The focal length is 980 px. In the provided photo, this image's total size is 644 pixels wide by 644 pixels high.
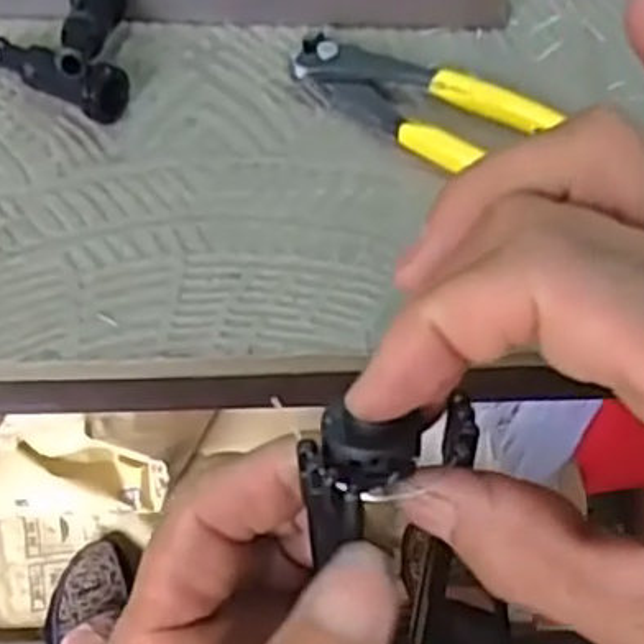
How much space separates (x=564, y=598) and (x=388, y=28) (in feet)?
1.201

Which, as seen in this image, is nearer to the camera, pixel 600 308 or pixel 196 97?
pixel 600 308

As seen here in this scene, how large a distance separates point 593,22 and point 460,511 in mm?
373

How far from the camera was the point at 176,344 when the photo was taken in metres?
0.383

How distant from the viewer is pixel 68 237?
1.345 ft

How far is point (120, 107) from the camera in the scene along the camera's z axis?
0.443m

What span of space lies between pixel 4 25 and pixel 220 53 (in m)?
0.105

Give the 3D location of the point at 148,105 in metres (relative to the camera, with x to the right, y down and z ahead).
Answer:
(-0.078, -0.095, 0.453)

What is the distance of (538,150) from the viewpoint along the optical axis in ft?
0.594

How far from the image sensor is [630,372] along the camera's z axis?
0.500 feet

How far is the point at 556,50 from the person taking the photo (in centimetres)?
48.4

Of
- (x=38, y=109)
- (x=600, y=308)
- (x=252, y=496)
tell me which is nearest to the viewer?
(x=600, y=308)

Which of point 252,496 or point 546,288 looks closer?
point 546,288

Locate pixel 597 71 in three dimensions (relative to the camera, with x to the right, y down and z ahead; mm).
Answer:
(128, -114, 480)

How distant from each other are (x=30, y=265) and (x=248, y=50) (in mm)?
151

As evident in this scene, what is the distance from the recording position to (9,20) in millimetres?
484

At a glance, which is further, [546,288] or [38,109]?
[38,109]

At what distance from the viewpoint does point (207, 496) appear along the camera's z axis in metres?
0.193

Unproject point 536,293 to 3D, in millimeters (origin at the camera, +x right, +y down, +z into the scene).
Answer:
(33, -4, 155)

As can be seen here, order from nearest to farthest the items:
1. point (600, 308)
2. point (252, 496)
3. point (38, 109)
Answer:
point (600, 308) → point (252, 496) → point (38, 109)

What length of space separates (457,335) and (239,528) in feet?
0.208

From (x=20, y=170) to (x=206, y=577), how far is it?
284mm

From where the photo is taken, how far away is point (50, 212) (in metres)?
0.417
